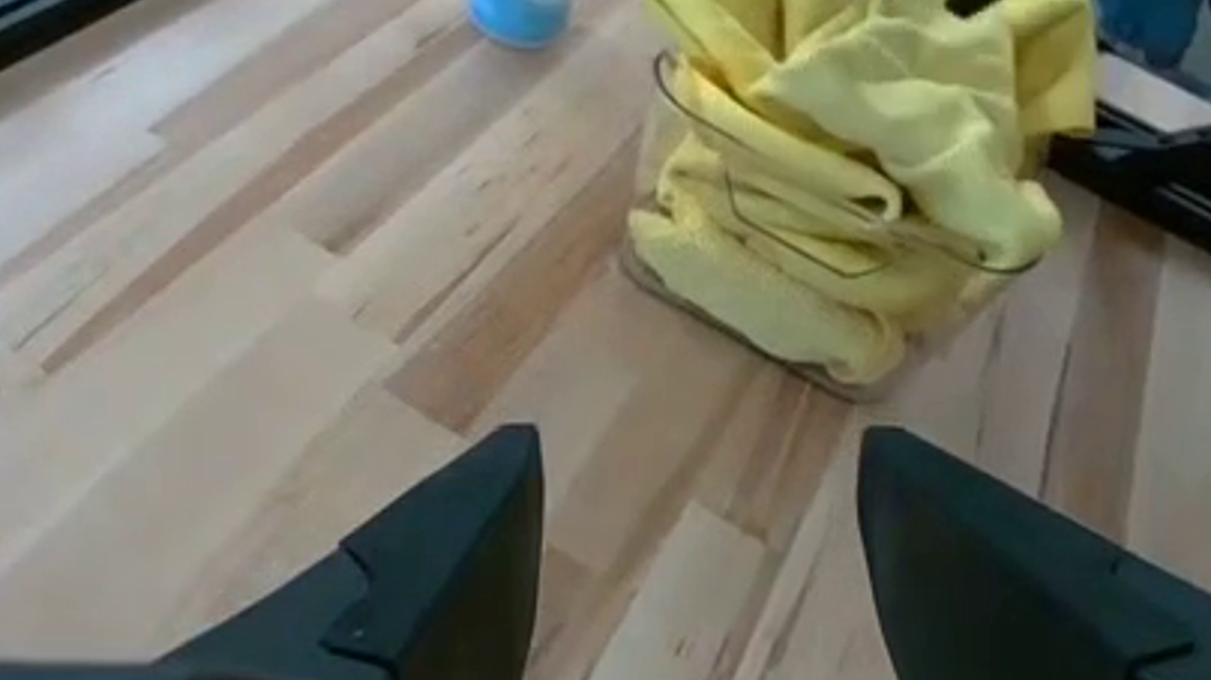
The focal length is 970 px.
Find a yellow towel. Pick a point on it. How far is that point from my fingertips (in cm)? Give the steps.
Where the fingertips would meet: pixel (714, 477), depth: about 11.0 cm
Yellow towel: pixel (873, 109), depth: about 37.8 cm
Forward = object depth - fingertip depth = 37.8 - 11.0 = 26.8 cm
Right of the fingertips: about 8.7 cm
Down from the fingertips: about -9.6 cm
Total distance = sqrt(forward^2 + right^2 + down^2) = sqrt(26.8^2 + 8.7^2 + (-9.6)^2) = 29.8 cm
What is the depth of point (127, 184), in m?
0.418
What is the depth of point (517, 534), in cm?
8.9
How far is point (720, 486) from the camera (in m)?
0.396
